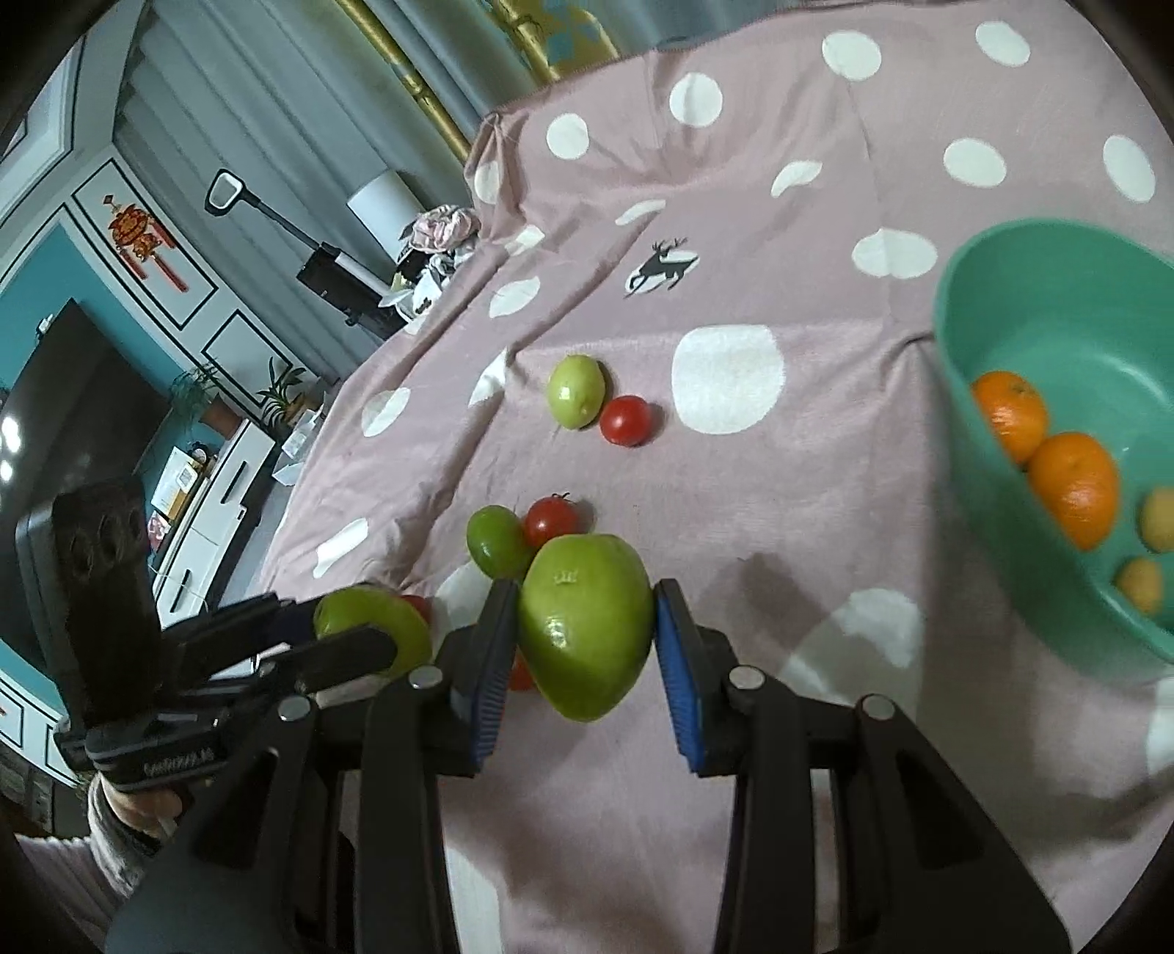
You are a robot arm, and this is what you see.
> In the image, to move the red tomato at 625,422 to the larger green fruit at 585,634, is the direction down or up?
Down
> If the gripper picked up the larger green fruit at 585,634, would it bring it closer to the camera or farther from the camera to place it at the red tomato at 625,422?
Farther
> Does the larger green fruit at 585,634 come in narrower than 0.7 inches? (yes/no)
No
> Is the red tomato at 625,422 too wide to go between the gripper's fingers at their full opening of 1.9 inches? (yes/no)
No
